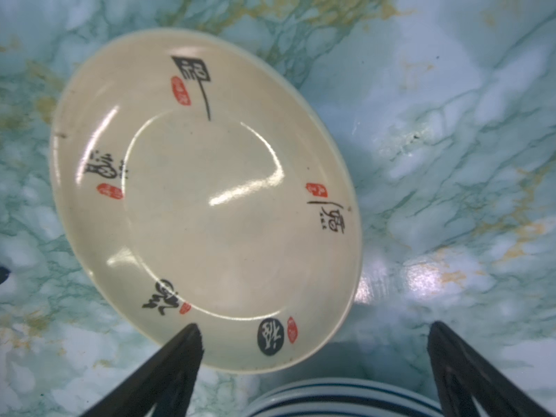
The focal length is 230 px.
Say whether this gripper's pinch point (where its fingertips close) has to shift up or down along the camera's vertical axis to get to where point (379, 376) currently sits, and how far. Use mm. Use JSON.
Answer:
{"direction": "down", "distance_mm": 48}

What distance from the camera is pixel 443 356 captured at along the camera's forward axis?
0.228ft

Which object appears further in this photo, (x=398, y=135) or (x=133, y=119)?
(x=133, y=119)

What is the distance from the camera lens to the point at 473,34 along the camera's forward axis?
0.251 ft

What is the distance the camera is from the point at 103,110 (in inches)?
4.47

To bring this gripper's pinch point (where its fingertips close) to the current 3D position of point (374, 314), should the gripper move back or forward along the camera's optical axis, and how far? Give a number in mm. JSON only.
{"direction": "forward", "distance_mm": 31}

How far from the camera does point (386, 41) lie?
3.39 inches

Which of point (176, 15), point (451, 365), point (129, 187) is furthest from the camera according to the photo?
point (129, 187)

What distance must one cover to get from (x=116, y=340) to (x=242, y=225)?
0.485 feet

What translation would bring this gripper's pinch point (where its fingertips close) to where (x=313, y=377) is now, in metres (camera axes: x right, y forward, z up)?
(0.010, 0.057, -0.055)

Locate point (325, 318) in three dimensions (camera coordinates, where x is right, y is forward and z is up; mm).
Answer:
(23, 107, -48)

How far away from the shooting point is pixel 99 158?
129 mm

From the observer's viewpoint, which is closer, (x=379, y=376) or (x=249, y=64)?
(x=249, y=64)

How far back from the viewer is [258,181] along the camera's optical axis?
110 millimetres

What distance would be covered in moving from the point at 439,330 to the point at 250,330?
0.10 metres

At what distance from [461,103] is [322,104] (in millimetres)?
57

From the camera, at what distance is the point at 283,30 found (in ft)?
0.32

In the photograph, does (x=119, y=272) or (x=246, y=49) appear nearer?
(x=246, y=49)

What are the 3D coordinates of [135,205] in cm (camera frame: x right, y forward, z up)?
(-7.5, 14.0, 0.2)

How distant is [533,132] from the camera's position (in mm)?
79

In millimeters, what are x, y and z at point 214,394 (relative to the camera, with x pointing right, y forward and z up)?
(-46, 187, -130)

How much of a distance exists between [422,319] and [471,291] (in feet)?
0.09

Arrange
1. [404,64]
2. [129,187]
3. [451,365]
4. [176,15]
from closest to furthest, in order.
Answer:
1. [451,365]
2. [404,64]
3. [176,15]
4. [129,187]

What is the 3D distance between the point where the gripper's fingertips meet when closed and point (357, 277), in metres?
0.03

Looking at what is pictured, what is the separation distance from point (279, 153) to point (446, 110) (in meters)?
0.07

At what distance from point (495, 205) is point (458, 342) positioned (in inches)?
2.51

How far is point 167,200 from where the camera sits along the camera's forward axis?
0.14 m
